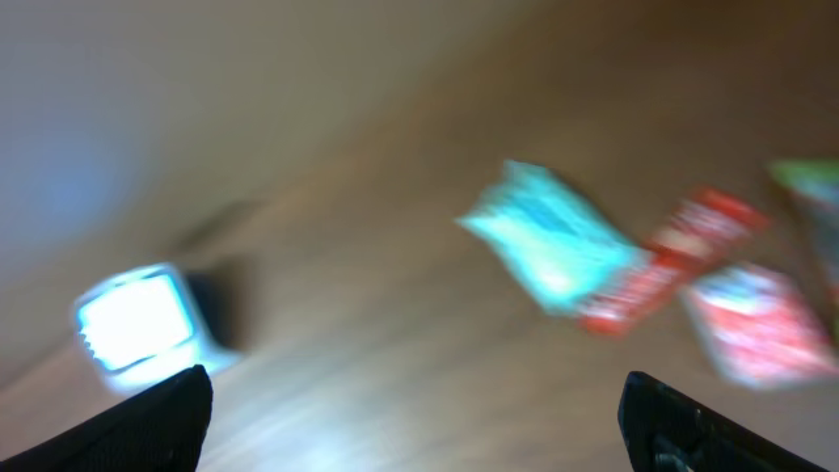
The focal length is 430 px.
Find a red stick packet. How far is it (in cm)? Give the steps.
Pixel: (715, 222)
Edge pixels: (582, 323), (740, 201)
Size in the image = sqrt((740 - 582)^2 + (323 - 201)^2) = 200 px
True size ≈ 16.0 cm
Distance from the camera = focal length * true size / size in the image = 430 * 16.0 / 200 = 34.4 cm
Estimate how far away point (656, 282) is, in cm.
34.5
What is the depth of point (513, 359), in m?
0.372
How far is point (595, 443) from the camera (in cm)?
33.5
